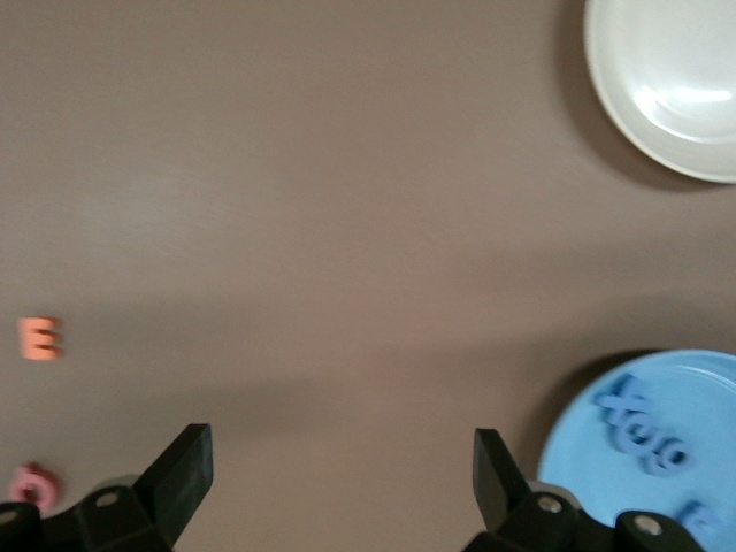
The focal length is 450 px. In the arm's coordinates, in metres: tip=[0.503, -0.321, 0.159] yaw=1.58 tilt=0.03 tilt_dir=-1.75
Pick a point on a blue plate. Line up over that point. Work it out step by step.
Blue plate: pixel (707, 385)
Spot straight below the gripper: (364, 346)
Error right in the picture ≈ 0.247 m
Error up in the picture ≈ -0.031 m
Picture right, in the arm's axes = (cos(yaw), sin(yaw)) = (cos(1.58), sin(1.58)) = (-0.009, 1.000)
Picture up, in the arm's axes = (-sin(yaw), cos(yaw)) = (-1.000, -0.009)
Move = error right × picture right + error up × picture up = 0.247 × (-0.009, 1.000) + (-0.031) × (-1.000, -0.009) = (0.029, 0.247) m
Goal = tip + move = (0.503, -0.321) + (0.029, 0.247) = (0.532, -0.074) m
Distance to move = √(0.029² + 0.247²) = 0.249 m
Lined up before the move (within 0.02 m)? 0.249 ≥ 0.02, so no
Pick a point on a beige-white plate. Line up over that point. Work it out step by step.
Beige-white plate: pixel (643, 104)
Spot straight below the gripper: (364, 346)
Error right in the picture ≈ 0.194 m
Error up in the picture ≈ 0.166 m
Picture right, in the arm's axes = (cos(yaw), sin(yaw)) = (cos(1.58), sin(1.58)) = (-0.009, 1.000)
Picture up, in the arm's axes = (-sin(yaw), cos(yaw)) = (-1.000, -0.009)
Move = error right × picture right + error up × picture up = 0.194 × (-0.009, 1.000) + 0.166 × (-1.000, -0.009) = (-0.168, 0.193) m
Goal = tip + move = (0.503, -0.321) + (-0.168, 0.193) = (0.335, -0.128) m
Distance to move = √((-0.168)² + 0.193²) = 0.256 m
Lined up before the move (within 0.02 m)? 0.256 ≥ 0.02, so no
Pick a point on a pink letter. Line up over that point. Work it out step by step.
Pink letter: pixel (30, 487)
Spot straight below the gripper: (364, 346)
Error right in the picture ≈ -0.264 m
Error up in the picture ≈ -0.108 m
Picture right, in the arm's axes = (cos(yaw), sin(yaw)) = (cos(1.58), sin(1.58)) = (-0.009, 1.000)
Picture up, in the arm's axes = (-sin(yaw), cos(yaw)) = (-1.000, -0.009)
Move = error right × picture right + error up × picture up = -0.264 × (-0.009, 1.000) + (-0.108) × (-1.000, -0.009) = (0.110, -0.263) m
Goal = tip + move = (0.503, -0.321) + (0.110, -0.263) = (0.613, -0.584) m
Distance to move = √(0.110² + (-0.263)²) = 0.285 m
Lined up before the move (within 0.02 m)? 0.285 ≥ 0.02, so no
